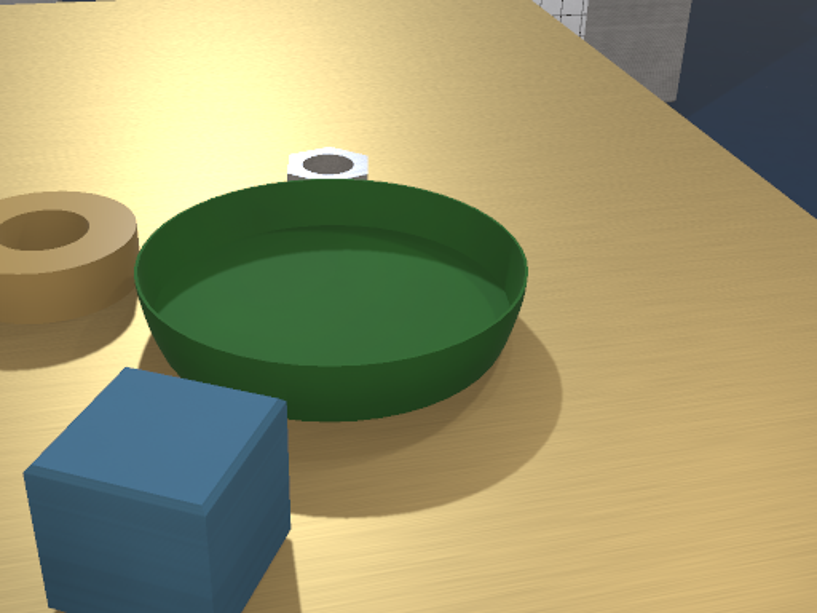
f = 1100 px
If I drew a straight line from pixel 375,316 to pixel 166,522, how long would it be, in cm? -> 15 centimeters
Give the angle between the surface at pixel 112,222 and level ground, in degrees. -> 0°
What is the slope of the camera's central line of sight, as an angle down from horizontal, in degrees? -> 31°
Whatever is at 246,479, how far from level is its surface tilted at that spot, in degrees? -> 90°
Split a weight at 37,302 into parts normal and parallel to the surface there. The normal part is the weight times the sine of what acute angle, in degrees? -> 0°
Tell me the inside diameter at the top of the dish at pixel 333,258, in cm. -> 13 centimeters
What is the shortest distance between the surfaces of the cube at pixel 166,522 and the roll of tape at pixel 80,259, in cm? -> 10 centimeters
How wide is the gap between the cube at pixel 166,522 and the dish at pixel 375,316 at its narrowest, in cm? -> 4 centimeters
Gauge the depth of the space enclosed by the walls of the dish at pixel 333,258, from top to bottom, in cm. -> 2 centimeters
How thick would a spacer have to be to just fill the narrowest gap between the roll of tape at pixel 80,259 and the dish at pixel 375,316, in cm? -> 1 centimeter
